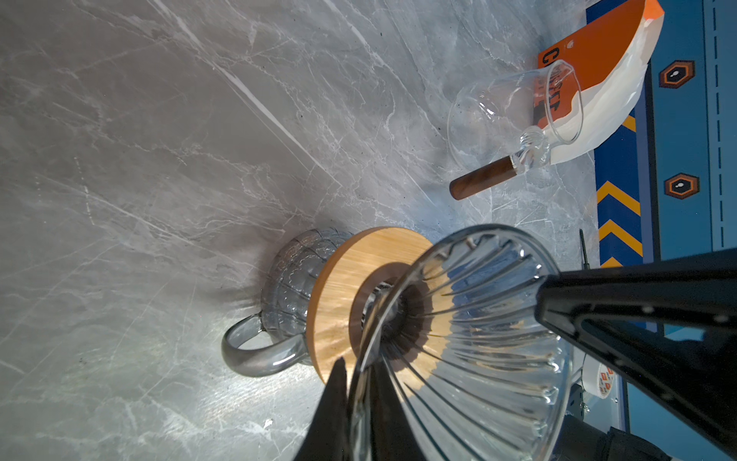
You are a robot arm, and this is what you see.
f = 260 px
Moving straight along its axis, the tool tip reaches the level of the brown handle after 18.7 cm.
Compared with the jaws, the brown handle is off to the right.
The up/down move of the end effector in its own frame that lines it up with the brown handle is 1.8 cm up.
